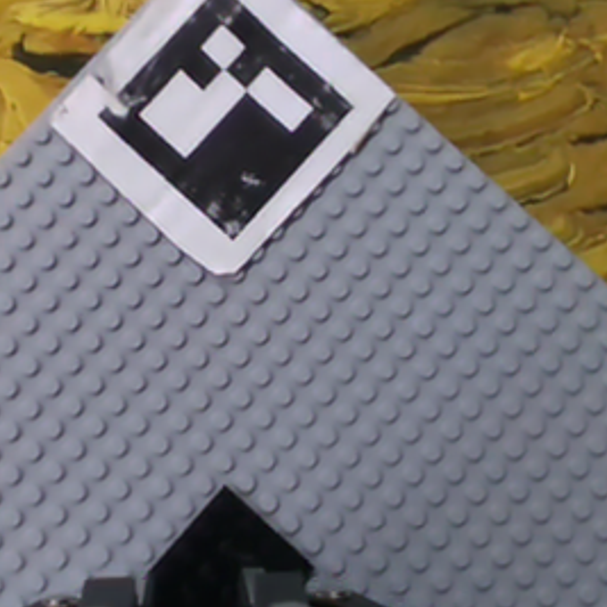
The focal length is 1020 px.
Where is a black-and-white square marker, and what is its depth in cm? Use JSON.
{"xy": [217, 110], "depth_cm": 28.3}
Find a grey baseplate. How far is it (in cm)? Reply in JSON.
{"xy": [414, 383], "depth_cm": 28.2}
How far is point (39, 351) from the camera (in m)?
0.278
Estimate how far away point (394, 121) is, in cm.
28.5
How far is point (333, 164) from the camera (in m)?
0.284
